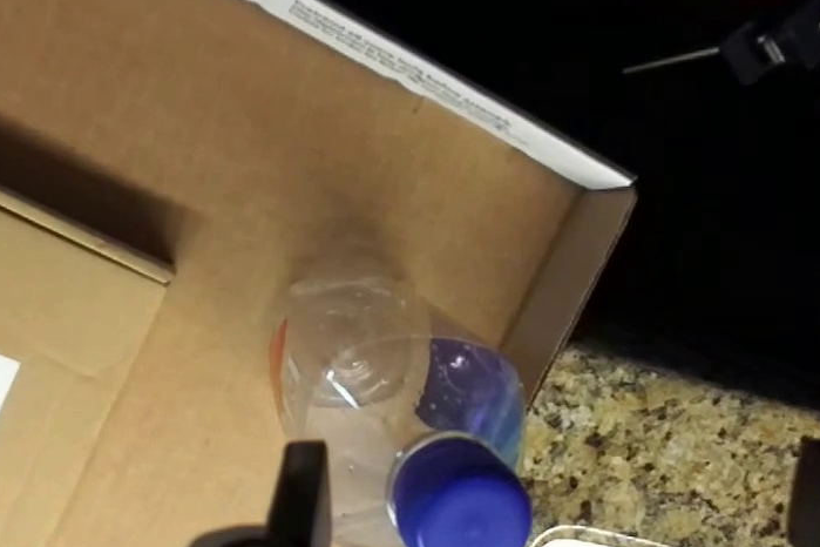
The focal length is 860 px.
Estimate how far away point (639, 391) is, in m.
0.405
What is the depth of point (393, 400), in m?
0.232
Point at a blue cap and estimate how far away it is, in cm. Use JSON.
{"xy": [461, 504], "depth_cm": 19.1}
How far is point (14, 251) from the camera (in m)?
0.298
